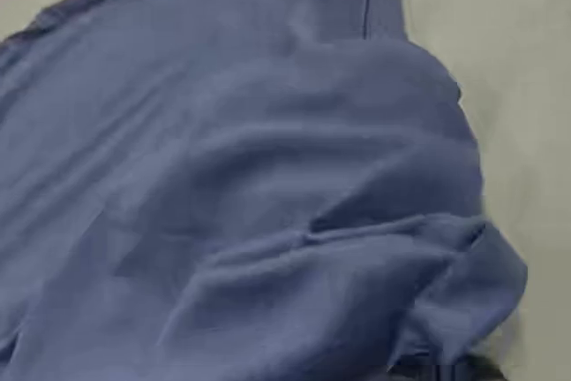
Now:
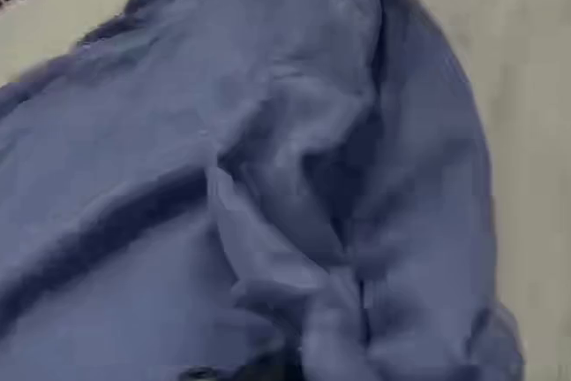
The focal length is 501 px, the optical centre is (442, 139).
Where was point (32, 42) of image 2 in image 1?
out of view
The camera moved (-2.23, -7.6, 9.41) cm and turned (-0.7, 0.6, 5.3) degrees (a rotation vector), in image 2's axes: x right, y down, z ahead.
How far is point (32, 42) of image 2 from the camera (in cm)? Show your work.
Match in image 1: out of view, so can't triangulate
Depth by eye ≈ 43.3 cm
